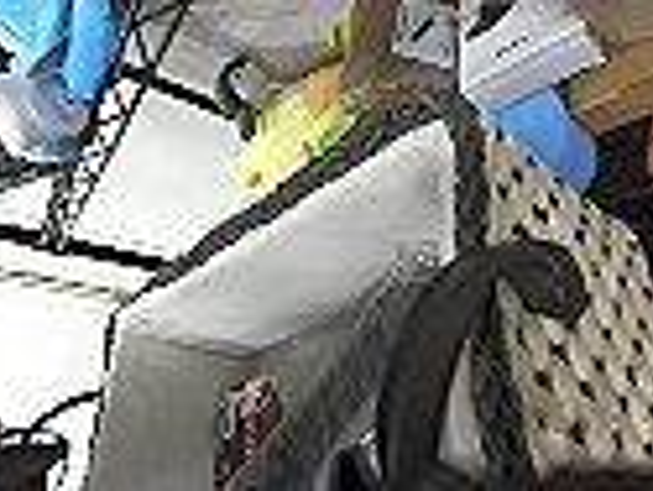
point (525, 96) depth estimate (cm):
43
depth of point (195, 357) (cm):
39
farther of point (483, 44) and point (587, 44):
point (483, 44)
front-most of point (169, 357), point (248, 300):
point (248, 300)
